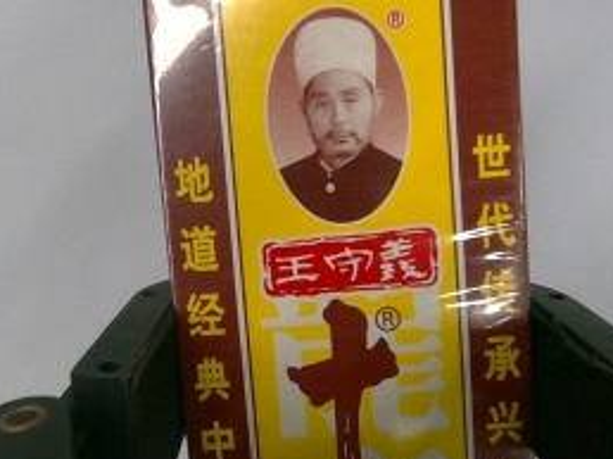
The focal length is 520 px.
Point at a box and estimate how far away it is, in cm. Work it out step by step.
Pixel: (338, 105)
Edge pixels: (175, 292), (526, 275)
Size in pixels = √((526 − 175)² + (292 − 275)²) = 351 px
Physical size ≈ 5.2 cm
Distance from the camera = focal length × physical size / size in pixels = 520 × 5.2 / 351 = 7.7 cm
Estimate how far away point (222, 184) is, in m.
0.07
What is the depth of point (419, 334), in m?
0.08
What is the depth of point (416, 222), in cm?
7.5
